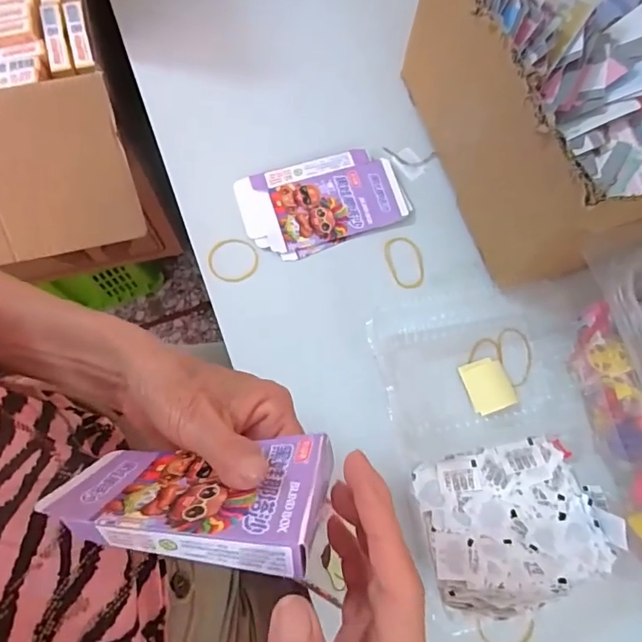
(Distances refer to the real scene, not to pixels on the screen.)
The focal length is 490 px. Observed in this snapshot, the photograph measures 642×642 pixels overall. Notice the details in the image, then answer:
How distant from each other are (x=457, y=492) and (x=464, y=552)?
0.04 metres

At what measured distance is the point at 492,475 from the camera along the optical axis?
394mm

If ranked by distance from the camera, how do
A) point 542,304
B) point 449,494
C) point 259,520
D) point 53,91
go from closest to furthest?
1. point 259,520
2. point 449,494
3. point 542,304
4. point 53,91

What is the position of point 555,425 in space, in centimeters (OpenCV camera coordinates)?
(19.2, 8.5, 40.4)

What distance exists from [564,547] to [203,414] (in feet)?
0.94

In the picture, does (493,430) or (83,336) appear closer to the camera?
(83,336)

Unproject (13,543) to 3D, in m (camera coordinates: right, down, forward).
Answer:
(-0.145, 0.105, 0.232)

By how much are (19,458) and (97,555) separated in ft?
0.25

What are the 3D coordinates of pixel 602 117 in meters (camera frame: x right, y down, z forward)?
(0.231, -0.167, 0.405)

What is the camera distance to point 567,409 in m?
0.40

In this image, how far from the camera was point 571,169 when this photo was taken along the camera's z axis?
30.7cm

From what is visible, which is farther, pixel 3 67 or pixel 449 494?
pixel 3 67

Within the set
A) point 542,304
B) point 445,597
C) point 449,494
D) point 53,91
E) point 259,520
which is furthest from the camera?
point 53,91

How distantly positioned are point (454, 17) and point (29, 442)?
41.6cm

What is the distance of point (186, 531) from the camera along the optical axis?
0.657 ft

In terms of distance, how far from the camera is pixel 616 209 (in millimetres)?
309

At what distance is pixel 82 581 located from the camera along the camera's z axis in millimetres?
262

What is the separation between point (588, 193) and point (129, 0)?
24.73 inches

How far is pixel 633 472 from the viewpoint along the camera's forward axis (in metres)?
0.39

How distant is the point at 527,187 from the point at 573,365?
156mm

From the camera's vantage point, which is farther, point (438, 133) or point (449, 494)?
point (438, 133)

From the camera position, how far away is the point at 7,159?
0.53 metres

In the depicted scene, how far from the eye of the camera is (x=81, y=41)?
55.2cm
